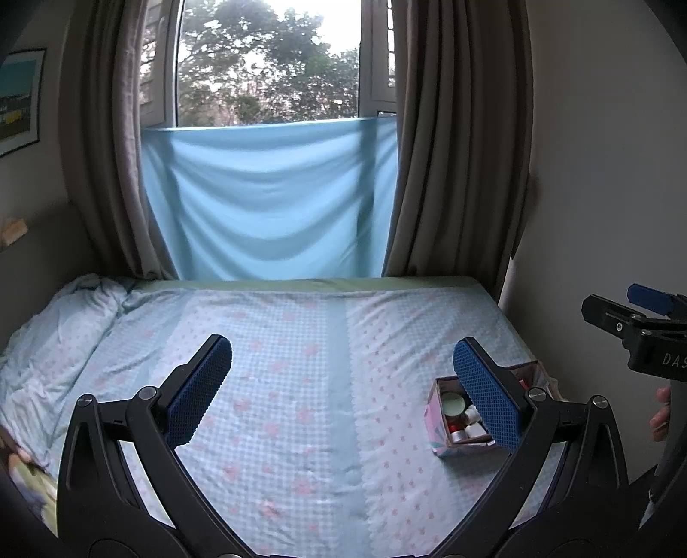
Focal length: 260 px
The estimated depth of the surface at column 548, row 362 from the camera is 30.7 in.
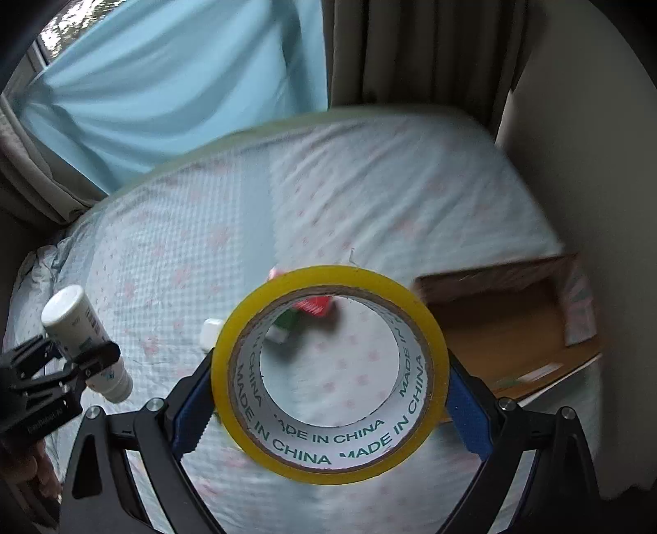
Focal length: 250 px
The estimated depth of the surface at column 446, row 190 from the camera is 16.5 in.
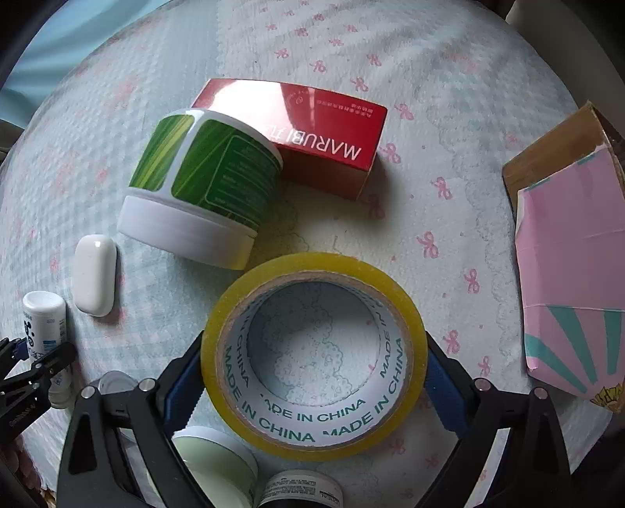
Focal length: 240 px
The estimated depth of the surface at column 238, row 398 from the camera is 3.6 in.
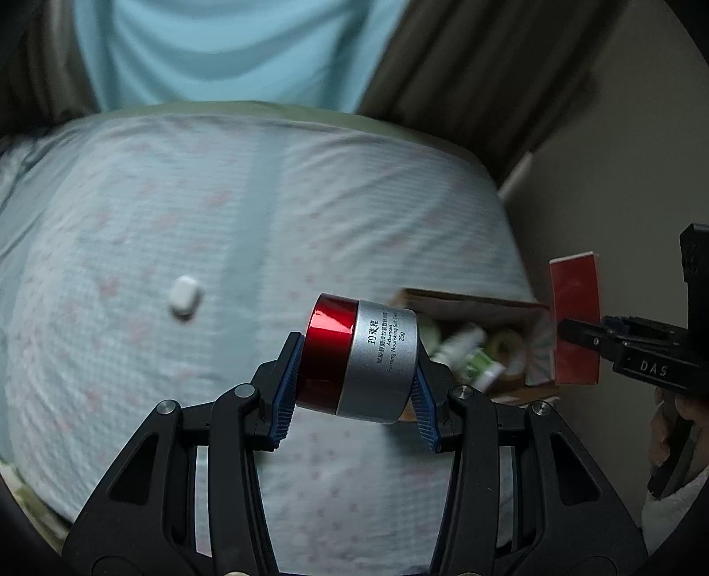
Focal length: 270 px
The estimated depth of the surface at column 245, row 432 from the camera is 2.5 in.
